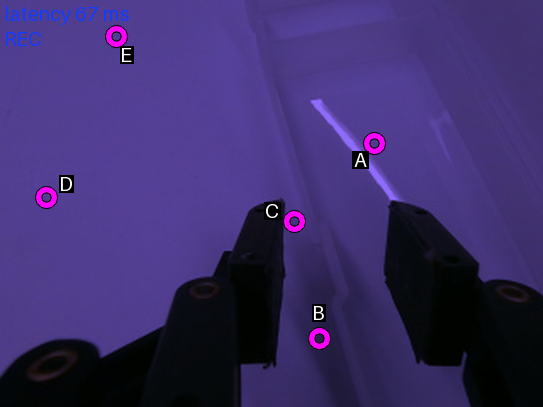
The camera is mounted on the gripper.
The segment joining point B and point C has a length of 4.1 cm.
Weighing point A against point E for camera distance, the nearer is point A.
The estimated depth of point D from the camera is 14.2 cm.
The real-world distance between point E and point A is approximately 12.7 cm.
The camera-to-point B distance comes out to 11.6 cm.
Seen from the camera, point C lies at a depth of 13.2 cm.
